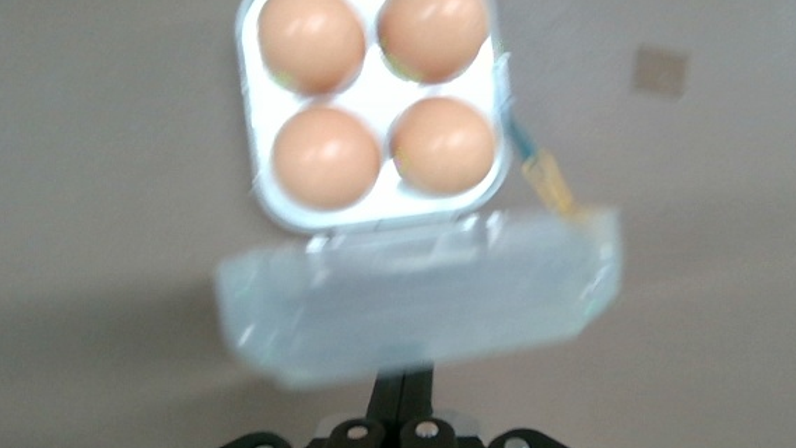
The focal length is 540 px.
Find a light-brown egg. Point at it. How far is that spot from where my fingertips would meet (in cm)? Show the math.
Where the fingertips would meet: pixel (406, 389), depth ≈ 16.4 cm
Light-brown egg: pixel (326, 156), depth ≈ 19.2 cm
Forward = object depth - fingertip depth = 19.2 - 16.4 = 2.8 cm
Right of the fingertips ≈ -3.0 cm
Down from the fingertips ≈ -7.2 cm
Straight-line distance = √(forward² + right² + down²) = √(2.8² + (-3.0)² + (-7.2)²) = 8.3 cm
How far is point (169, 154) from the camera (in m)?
0.229
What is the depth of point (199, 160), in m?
0.231
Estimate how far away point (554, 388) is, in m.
0.264
